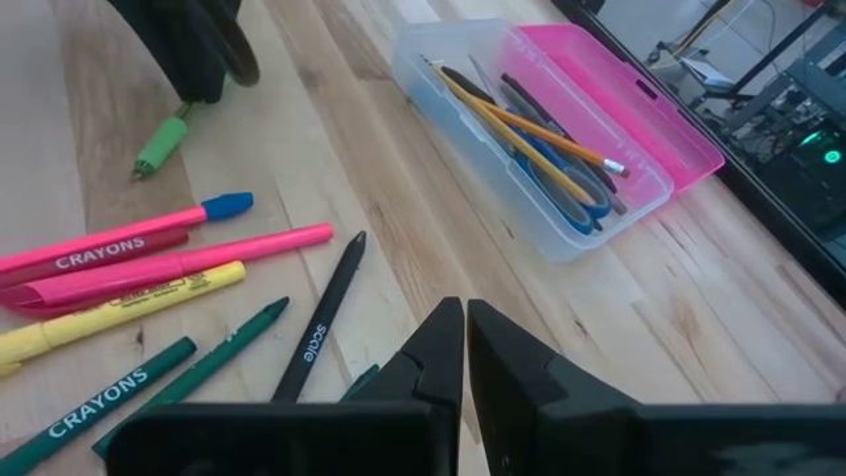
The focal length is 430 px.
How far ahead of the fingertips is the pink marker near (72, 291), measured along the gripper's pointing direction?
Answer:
5.4 centimetres.
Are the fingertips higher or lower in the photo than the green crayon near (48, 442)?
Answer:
Higher.
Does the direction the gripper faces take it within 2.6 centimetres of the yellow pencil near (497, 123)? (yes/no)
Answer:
No.
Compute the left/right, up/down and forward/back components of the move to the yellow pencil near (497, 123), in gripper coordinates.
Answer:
Right by 4.2 centimetres, up by 2.6 centimetres and forward by 22.6 centimetres.
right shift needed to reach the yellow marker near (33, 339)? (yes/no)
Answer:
No.
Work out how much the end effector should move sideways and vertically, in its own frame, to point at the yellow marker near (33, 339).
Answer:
Left by 15.4 centimetres and down by 3.3 centimetres.
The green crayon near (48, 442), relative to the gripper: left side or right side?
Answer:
Left.
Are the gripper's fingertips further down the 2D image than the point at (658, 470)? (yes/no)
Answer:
No.
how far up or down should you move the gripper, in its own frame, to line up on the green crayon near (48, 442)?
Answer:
Down by 5.8 centimetres.
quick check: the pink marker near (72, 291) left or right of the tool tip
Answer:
Left.
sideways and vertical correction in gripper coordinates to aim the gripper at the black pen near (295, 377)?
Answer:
Left by 6.6 centimetres and down by 6.2 centimetres.
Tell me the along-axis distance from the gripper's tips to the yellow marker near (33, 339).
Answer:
3.7 centimetres.
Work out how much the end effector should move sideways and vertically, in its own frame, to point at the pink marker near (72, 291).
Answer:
Left by 15.0 centimetres and down by 2.2 centimetres.
